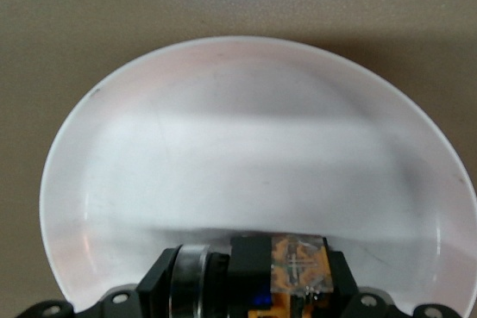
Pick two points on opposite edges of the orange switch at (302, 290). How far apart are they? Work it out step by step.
Actual size ≈ 2.2 cm
Edges: (271, 280), (328, 298)
Apparent size = √((328 − 271)² + (298 − 280)²) = 60 px
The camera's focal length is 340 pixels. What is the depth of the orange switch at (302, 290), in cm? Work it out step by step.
Distance = focal length × actual size / apparent size = 340 × 2.2 / 60 = 12.5 cm
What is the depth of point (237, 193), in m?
0.150
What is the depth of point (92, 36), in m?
0.138
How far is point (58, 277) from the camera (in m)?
0.153
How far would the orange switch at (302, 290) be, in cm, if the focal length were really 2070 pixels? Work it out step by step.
Distance = focal length × actual size / apparent size = 2070 × 2.2 / 60 = 75.9 cm
